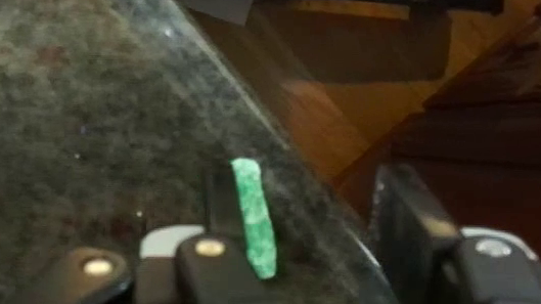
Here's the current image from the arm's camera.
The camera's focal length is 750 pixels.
Which is nearer in depth, the spot at column 290, row 112 or the spot at column 196, row 165?
=> The spot at column 196, row 165.
Determine whether the spot at column 499, row 57 is positioned at a distance of less than 40 cm from the camera.
=> No.
Determine whether the spot at column 269, row 83 or the spot at column 8, row 119 is closer to the camera.
=> The spot at column 8, row 119.
Need depth of the spot at column 331, row 63 from the camera.
=> 112.8 cm.
From the spot at column 331, row 63, how far is the spot at column 196, row 165?
=> 94.8 cm.
depth of the spot at column 204, row 12
=> 105.8 cm.
How far is the spot at column 204, row 12 located from the spot at column 499, row 57?
=> 39.2 cm.
